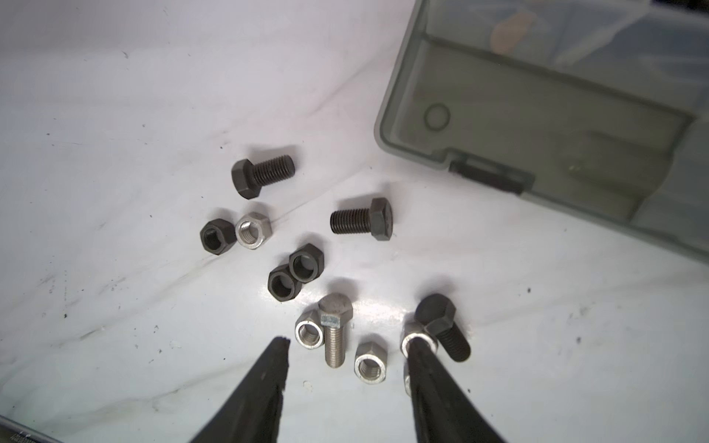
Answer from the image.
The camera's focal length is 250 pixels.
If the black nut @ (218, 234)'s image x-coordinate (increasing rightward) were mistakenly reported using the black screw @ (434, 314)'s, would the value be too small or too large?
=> too large
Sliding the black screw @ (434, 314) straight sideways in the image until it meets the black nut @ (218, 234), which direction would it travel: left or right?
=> left
